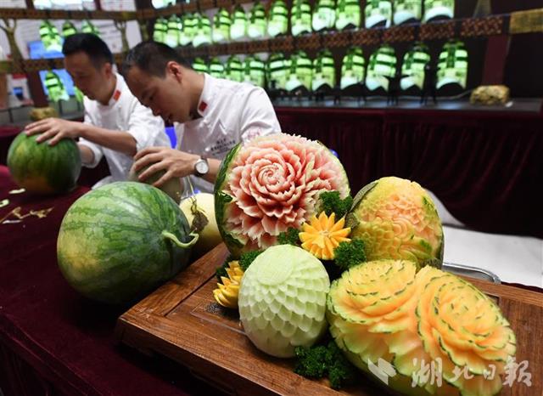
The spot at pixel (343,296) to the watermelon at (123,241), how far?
about 40 cm
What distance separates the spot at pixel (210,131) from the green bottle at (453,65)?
about 124 cm
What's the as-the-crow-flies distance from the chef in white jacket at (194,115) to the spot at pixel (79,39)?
about 57 cm
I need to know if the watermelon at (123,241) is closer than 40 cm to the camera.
nope
